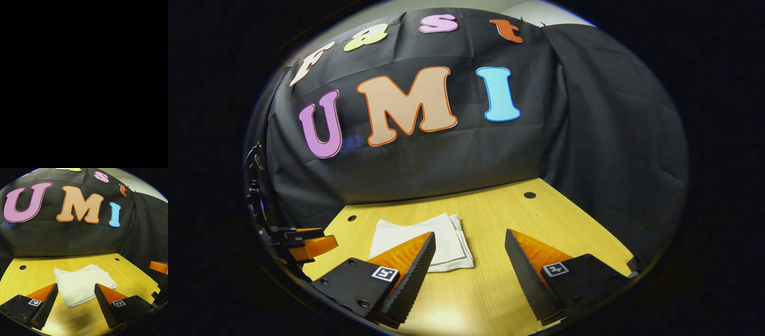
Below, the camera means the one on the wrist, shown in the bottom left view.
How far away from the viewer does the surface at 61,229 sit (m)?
approx. 0.42 m

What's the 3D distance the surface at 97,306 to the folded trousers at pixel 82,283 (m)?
approx. 0.15 m

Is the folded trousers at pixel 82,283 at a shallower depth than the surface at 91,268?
yes

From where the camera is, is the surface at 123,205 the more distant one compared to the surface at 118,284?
yes

